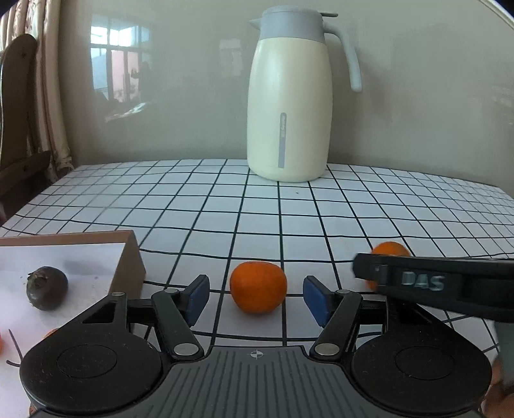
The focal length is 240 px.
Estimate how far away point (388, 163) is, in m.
0.461
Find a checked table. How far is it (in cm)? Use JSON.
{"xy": [225, 206], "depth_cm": 29.7}
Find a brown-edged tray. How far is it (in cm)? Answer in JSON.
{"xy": [127, 257], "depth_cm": 15.1}
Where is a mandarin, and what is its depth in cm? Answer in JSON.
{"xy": [258, 287], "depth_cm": 14.2}
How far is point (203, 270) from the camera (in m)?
0.202
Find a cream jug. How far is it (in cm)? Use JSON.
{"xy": [289, 96], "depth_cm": 29.3}
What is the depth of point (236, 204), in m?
0.300
